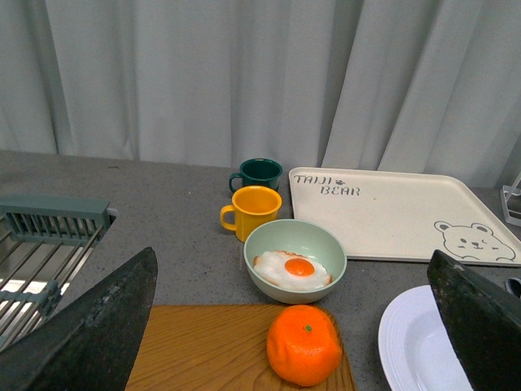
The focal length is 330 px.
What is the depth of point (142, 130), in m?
0.69
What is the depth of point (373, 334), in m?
0.40
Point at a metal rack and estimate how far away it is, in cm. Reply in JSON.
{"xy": [50, 234], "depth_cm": 60.1}
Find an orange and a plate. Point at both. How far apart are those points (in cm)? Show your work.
Orange: at (303, 345), depth: about 30.5 cm
Plate: at (418, 358), depth: about 35.8 cm
Difference across the image: about 14.2 cm
Depth difference = 35.8 - 30.5 = 5.3 cm
Total distance = sqrt(difference across the image^2 + depth difference^2) = sqrt(14.2^2 + 5.3^2) = 15.2 cm
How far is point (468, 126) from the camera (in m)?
0.64
